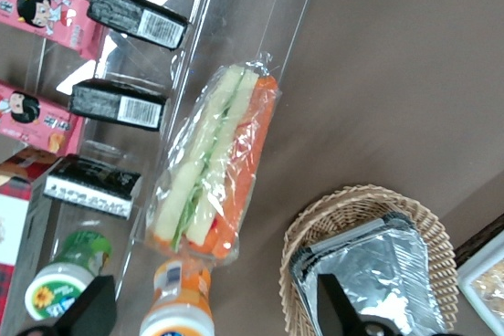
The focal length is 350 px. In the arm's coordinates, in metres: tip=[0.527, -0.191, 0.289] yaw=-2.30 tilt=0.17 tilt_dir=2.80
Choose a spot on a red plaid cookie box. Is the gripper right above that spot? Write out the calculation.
Red plaid cookie box: pixel (13, 218)
Where the gripper would land: (219, 221)
Offset right in the picture ≈ -0.199 m
Offset up in the picture ≈ -0.050 m
Picture right, in the arm's axes = (cos(yaw), sin(yaw)) = (cos(-2.30), sin(-2.30)) = (-0.666, -0.746)
Picture up, in the arm's axes = (-sin(yaw), cos(yaw)) = (0.746, -0.666)
Move = offset right × picture right + offset up × picture up = -0.199 × (-0.666, -0.746) + (-0.050) × (0.746, -0.666) = (0.095, 0.182) m
Target = tip + move = (0.527, -0.191) + (0.095, 0.182) = (0.622, -0.009) m
Distance to move = √(0.095² + 0.182²) = 0.205 m
Lined up (within 0.02 m)? 0.205 ≥ 0.02, so no
